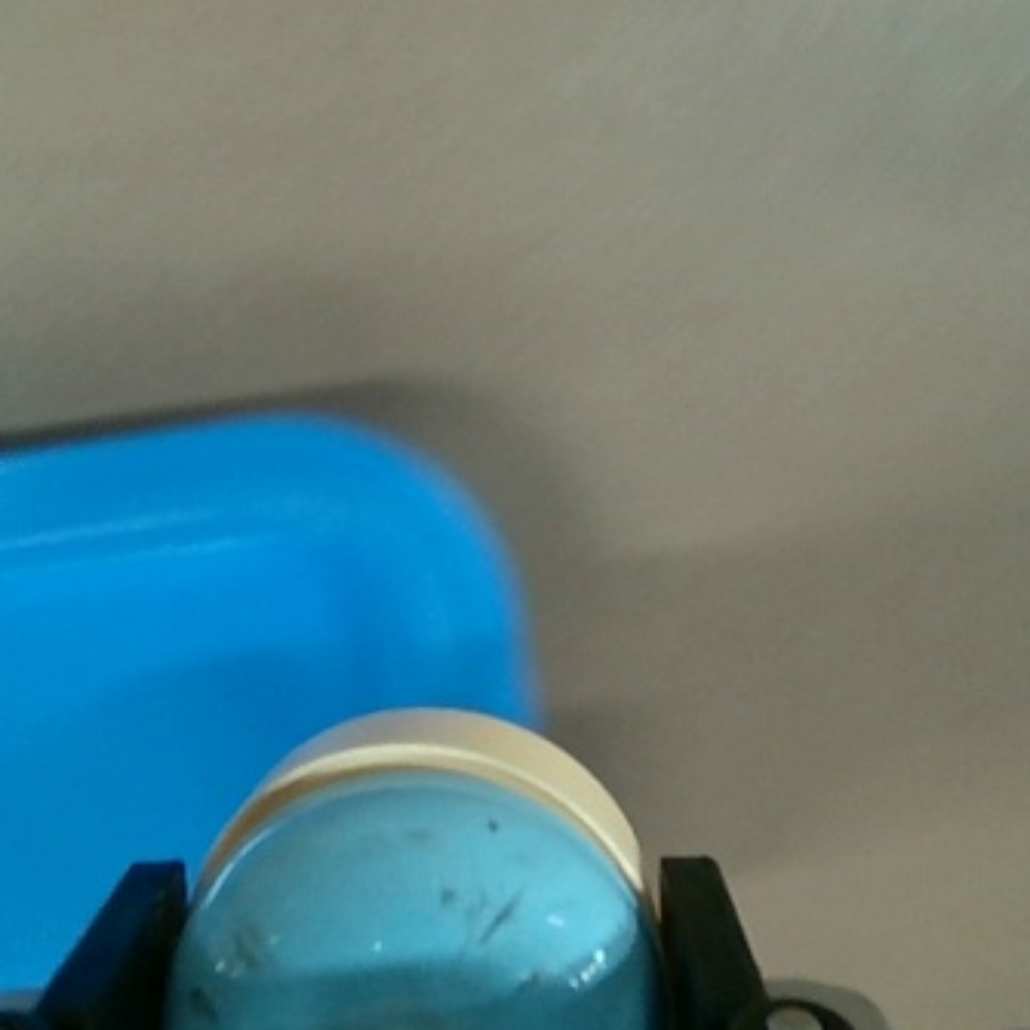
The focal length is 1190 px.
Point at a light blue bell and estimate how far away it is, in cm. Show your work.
Pixel: (419, 979)
Edges: (176, 959), (659, 959)
Size in the image = 659 - 176 = 483 px
Real size: about 5.4 cm
Distance = focal length * real size / size in the image = 1190 * 5.4 / 483 = 13.3 cm
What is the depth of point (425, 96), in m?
0.198
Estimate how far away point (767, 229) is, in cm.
20.5
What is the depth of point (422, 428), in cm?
20.9
